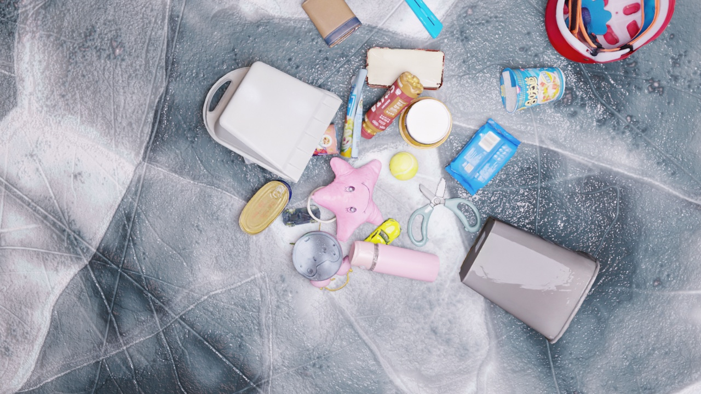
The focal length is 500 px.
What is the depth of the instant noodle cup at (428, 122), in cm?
109.1
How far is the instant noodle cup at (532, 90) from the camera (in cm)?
107.7
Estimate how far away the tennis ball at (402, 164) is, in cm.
113.0
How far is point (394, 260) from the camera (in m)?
1.11
